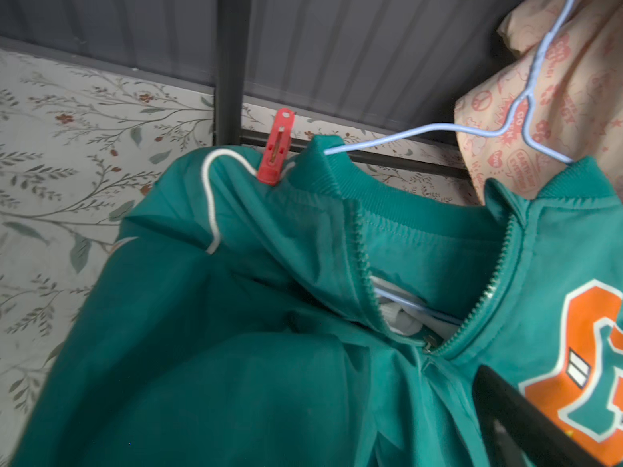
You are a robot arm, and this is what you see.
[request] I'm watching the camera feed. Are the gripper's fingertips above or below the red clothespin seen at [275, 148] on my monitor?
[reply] Below.
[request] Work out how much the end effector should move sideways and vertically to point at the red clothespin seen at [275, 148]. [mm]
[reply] 42 millimetres left; 52 millimetres up.
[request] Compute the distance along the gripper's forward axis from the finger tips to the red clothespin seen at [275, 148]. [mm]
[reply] 117 millimetres.
